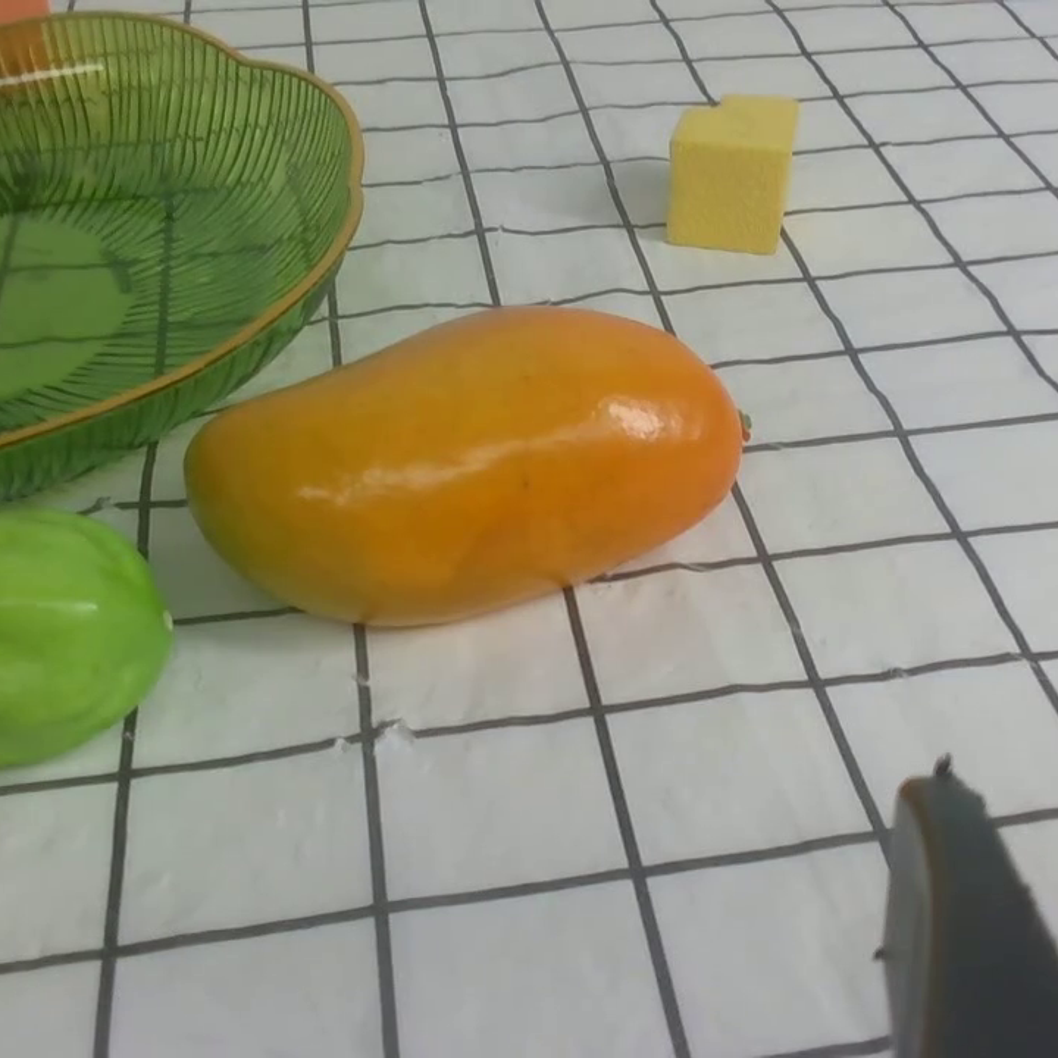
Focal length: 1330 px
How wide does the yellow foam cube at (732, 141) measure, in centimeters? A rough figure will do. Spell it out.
Four centimetres

